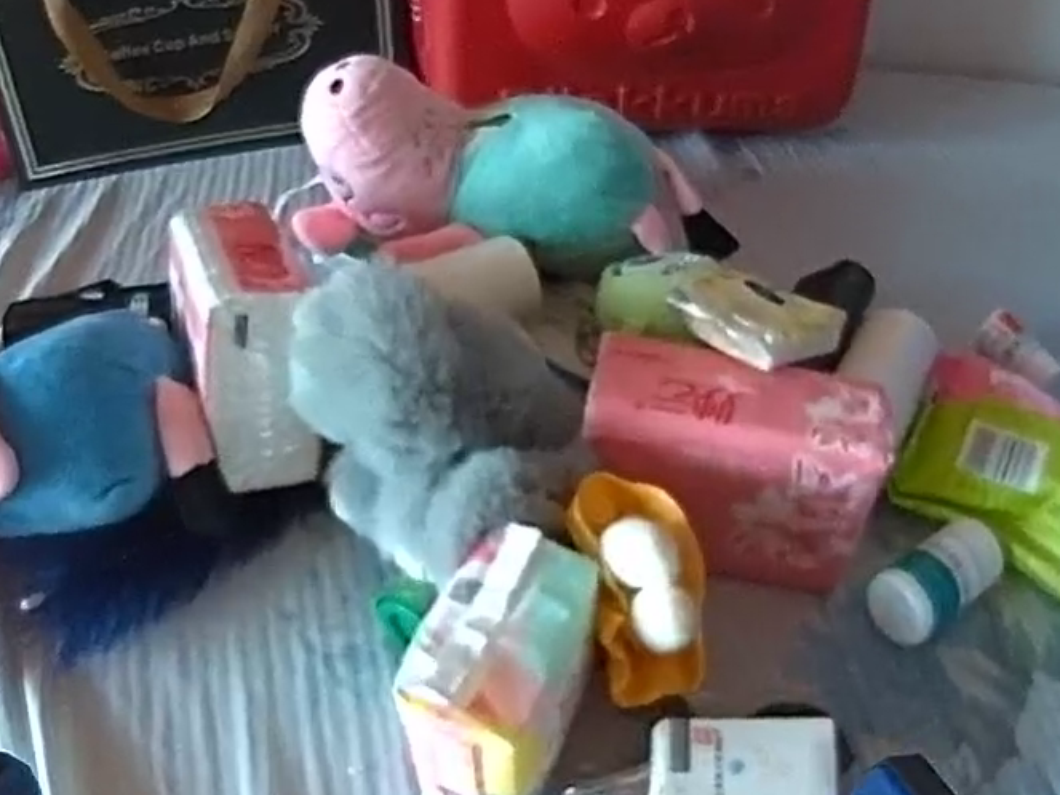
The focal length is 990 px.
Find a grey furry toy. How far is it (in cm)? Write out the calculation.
Position in the image: (453, 431)
Edge pixels: (303, 299), (525, 520)
Size in the image = sqrt((525 - 303)^2 + (520 - 299)^2) = 313 px
Actual size ≈ 10.6 cm
Distance from the camera = focal length * actual size / size in the image = 990 * 10.6 / 313 = 33.5 cm
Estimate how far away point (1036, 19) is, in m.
0.699
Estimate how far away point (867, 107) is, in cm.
68.2
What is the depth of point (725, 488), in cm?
36.7
